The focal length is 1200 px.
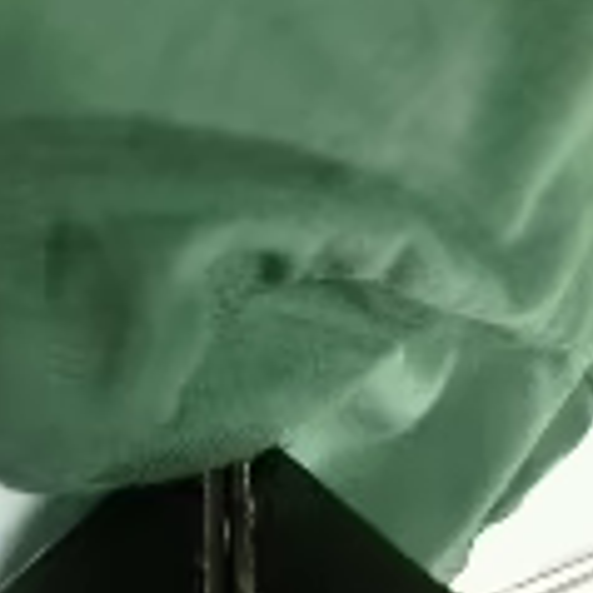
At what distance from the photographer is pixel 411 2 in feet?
0.52

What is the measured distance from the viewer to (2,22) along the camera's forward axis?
0.12m

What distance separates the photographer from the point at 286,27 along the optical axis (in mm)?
146

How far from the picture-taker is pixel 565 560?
1.430ft

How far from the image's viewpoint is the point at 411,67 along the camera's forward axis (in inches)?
6.53
